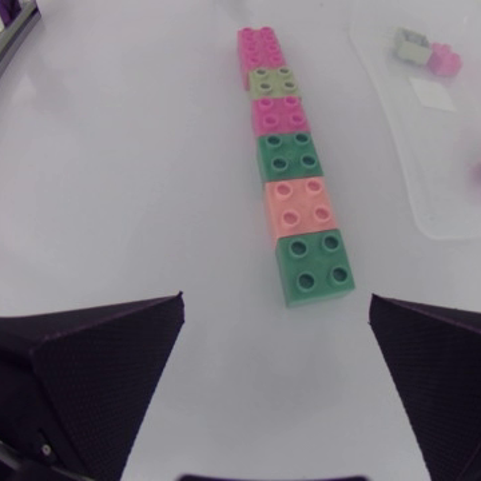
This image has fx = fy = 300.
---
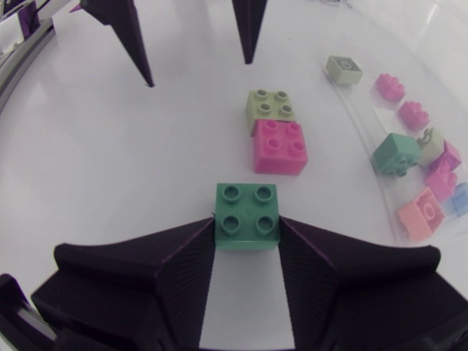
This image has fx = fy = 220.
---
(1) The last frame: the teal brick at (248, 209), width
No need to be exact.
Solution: 30 mm wide.
